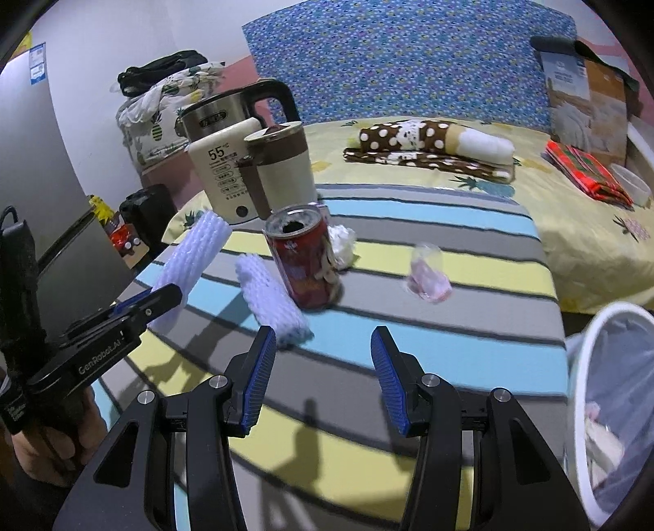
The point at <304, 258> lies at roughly 19.0 cm from the camera.
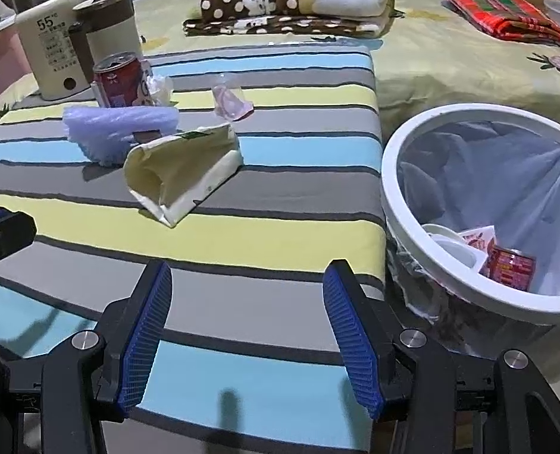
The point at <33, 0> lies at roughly 36.6 cm from the camera.
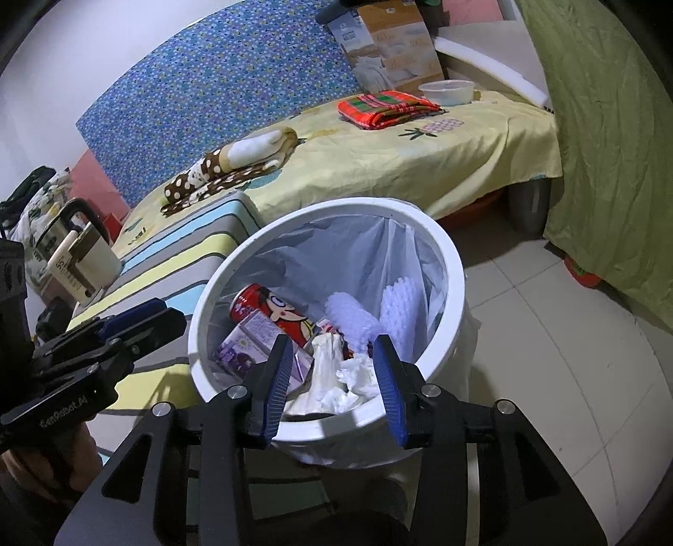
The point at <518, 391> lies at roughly 46.1 cm from the camera.
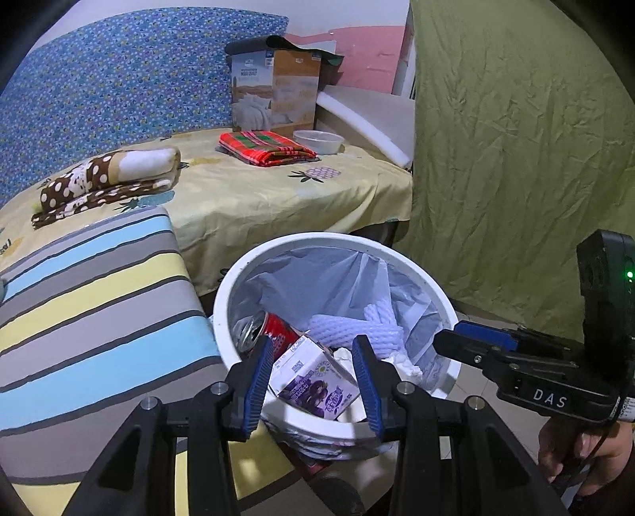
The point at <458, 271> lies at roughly 90.6 cm from the camera.
